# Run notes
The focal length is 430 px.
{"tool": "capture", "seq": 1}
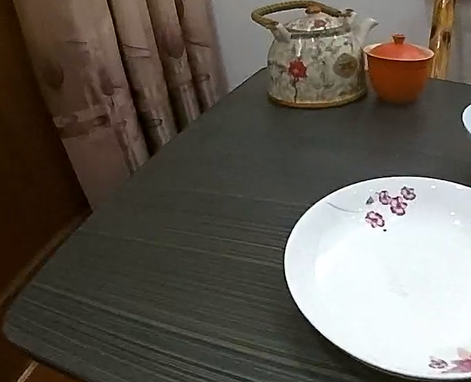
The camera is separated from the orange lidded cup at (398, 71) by 19.2 inches.
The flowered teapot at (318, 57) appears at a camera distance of 20.0 inches.
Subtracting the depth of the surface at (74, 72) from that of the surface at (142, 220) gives -16.3 inches.
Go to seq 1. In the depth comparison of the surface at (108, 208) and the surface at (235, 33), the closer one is the surface at (108, 208).
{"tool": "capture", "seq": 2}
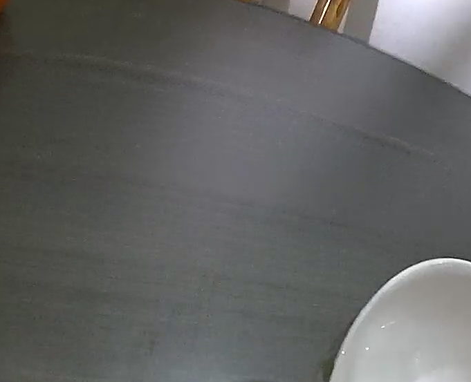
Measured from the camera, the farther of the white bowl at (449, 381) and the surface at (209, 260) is the surface at (209, 260).
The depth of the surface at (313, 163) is 12.4 inches.
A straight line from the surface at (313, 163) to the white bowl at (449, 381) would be 8.1 inches long.
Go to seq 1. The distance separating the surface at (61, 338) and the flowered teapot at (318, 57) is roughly 16.5 inches.
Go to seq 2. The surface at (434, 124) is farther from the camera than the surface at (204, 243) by 6.4 inches.
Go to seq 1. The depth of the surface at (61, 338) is 11.5 inches.
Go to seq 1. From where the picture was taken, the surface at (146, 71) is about 34.8 inches away.
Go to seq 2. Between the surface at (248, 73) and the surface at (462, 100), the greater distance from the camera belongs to the surface at (462, 100).
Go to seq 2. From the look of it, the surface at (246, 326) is 8.9 inches from the camera.
